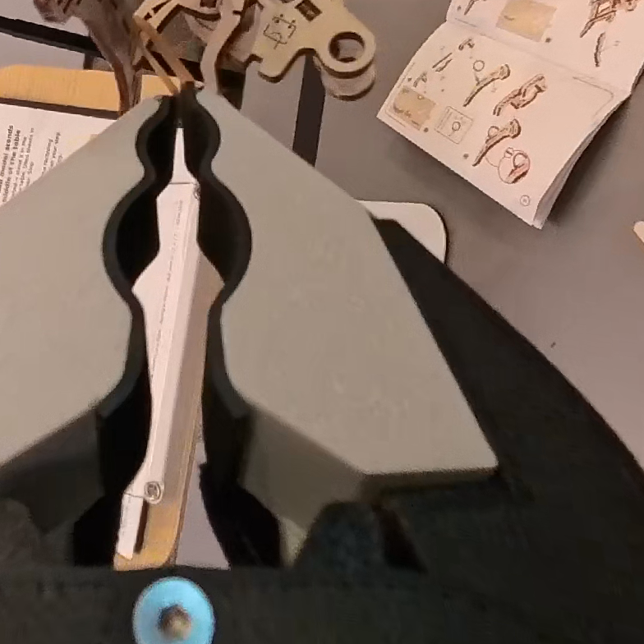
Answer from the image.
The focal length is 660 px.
What is the depth value of the surface at (223, 135)? [meters] Format: JSON Answer: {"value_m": 0.109}
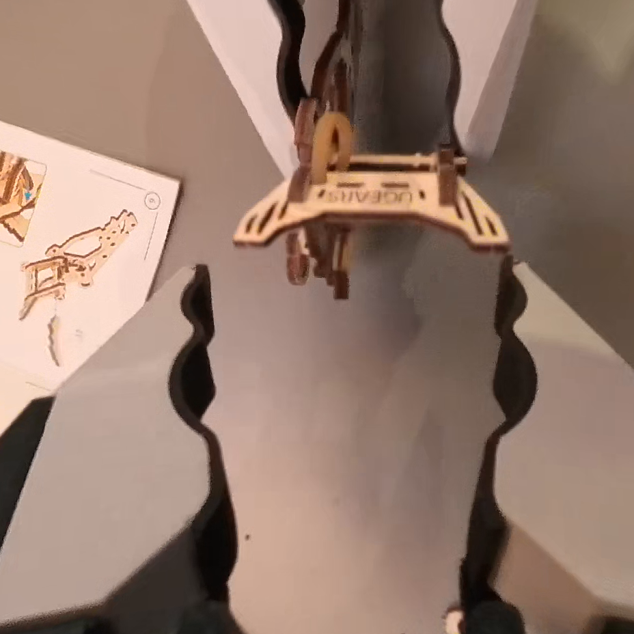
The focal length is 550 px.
What is the depth value of the surface at (460, 137)? [meters] Format: JSON Answer: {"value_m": 0.134}
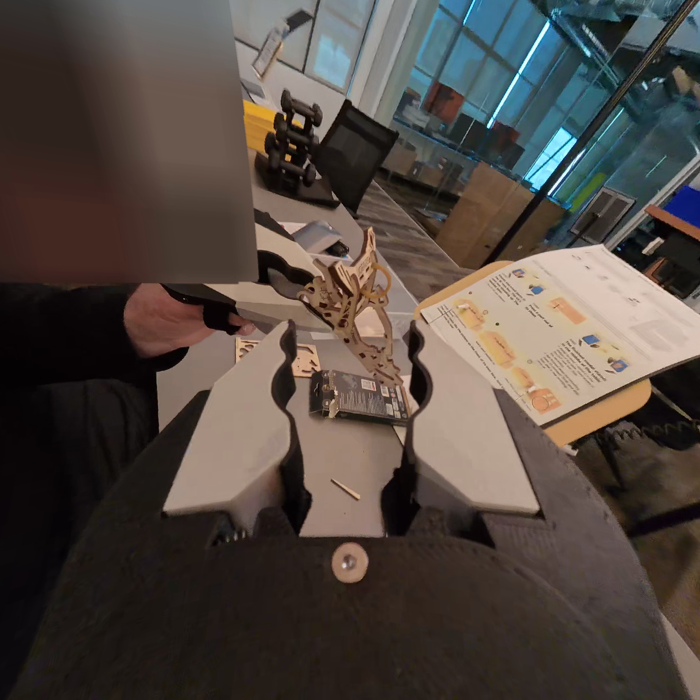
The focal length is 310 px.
What is the depth value of the surface at (341, 141)? [meters] Format: JSON Answer: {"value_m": 1.714}
